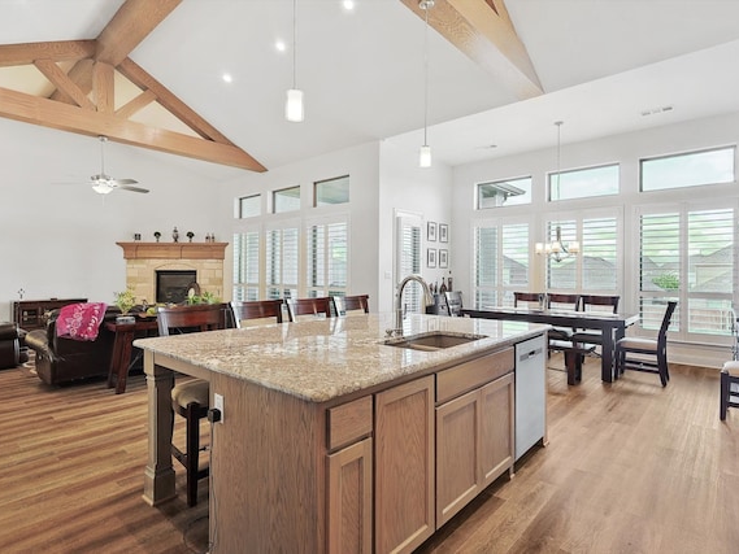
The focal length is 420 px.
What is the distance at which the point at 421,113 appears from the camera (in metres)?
5.41

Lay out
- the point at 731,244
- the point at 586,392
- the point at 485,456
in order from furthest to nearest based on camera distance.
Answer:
the point at 731,244
the point at 586,392
the point at 485,456

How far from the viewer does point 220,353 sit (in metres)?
1.82

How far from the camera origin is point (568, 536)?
6.56ft

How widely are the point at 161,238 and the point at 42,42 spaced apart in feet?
13.7

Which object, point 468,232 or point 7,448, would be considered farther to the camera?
point 468,232

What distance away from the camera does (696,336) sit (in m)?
5.54

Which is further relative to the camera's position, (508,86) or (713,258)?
(713,258)

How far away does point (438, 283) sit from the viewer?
7362 mm

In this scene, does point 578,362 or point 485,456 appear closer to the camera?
point 485,456

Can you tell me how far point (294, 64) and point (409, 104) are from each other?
149 centimetres

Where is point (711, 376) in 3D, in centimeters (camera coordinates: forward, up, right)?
(497, -117, 400)

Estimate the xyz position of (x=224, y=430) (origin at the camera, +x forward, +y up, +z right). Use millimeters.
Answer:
(1627, -600, -570)

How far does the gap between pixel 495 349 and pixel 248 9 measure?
4.57 m

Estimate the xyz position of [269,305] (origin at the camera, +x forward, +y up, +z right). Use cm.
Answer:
(308, -21, -74)

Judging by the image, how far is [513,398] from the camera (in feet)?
8.09

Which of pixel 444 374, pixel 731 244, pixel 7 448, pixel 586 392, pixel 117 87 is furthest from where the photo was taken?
pixel 117 87

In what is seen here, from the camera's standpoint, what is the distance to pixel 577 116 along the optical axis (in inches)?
215

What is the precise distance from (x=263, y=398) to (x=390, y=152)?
215 inches

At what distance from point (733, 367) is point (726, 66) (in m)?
3.00

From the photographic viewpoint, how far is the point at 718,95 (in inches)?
190

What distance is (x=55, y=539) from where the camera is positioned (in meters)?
1.92

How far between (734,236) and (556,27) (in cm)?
362
